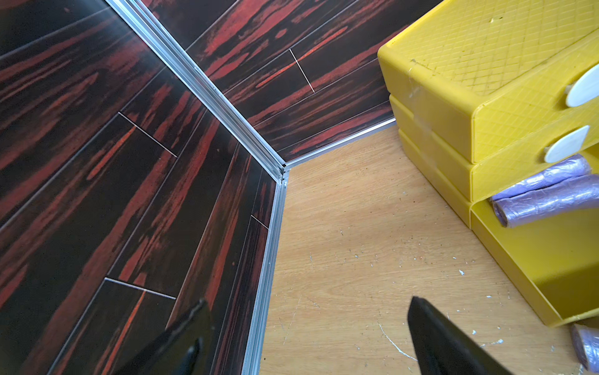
Which is at a greater distance from the camera, the spot at pixel (450,251) or the spot at pixel (114,30)?
The spot at pixel (114,30).
Check: the spot at pixel (119,209) nearer than 0.7 m to camera? Write 1 for yes and 0 for no.
1
How far is the spot at pixel (450,251) away from the spot at pixel (422,265)?
0.046 m.
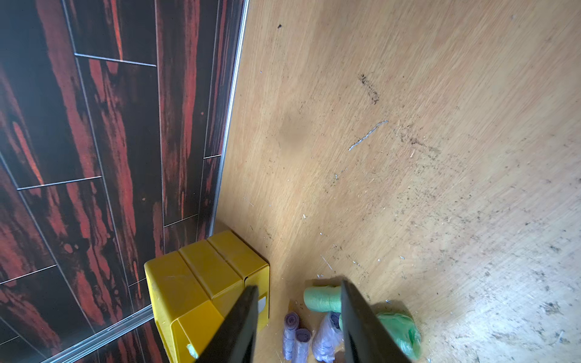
Which is at a greater distance from the camera, the spot at pixel (344,214) or the spot at pixel (499,158)?
The spot at pixel (344,214).
Check: the spot at pixel (75,40) nearer than 0.1 m to camera? Write 1 for yes and 0 for no.
0
How far is the spot at pixel (75,40) away from the spot at pixel (344,214)?
0.481 m.
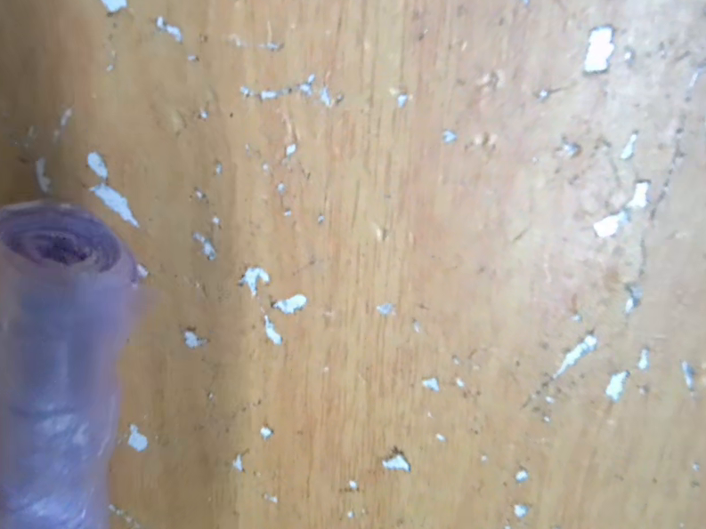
Which is at a greater distance from the camera, the spot at pixel (3,24) or the spot at pixel (558,488)?
The spot at pixel (558,488).
Check: the spot at pixel (535,218) nearer than 0.07 m to camera? Write 1 for yes and 0 for no.
0
How far is the spot at pixel (366,28) away from the spot at pixel (184,84)?
0.042 m.
